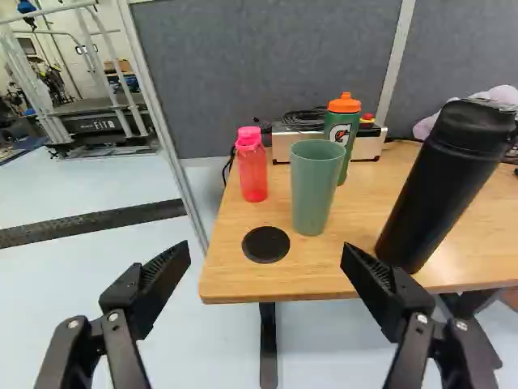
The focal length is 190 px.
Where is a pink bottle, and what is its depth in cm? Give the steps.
Position in the image: (252, 172)
Opposite edges: (247, 126), (257, 202)
Apparent span = √((257 - 247)² + (202 - 126)²) = 77 px
Physical span ≈ 17.6 cm
Depth = focal length × physical span / apparent span = 190 × 17.6 / 77 = 43.4 cm
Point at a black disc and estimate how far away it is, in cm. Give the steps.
Position in the image: (265, 245)
Opposite edges: (241, 245), (290, 245)
Apparent span = 290 - 241 = 49 px
Physical span ≈ 9.3 cm
Depth = focal length × physical span / apparent span = 190 × 9.3 / 49 = 36.1 cm
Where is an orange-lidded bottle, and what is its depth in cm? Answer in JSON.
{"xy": [344, 129], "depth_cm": 43.2}
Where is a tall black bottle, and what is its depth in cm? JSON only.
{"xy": [443, 187], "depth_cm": 21.3}
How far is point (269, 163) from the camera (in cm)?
66.0
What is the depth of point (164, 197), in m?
1.752
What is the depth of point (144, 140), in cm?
269.9
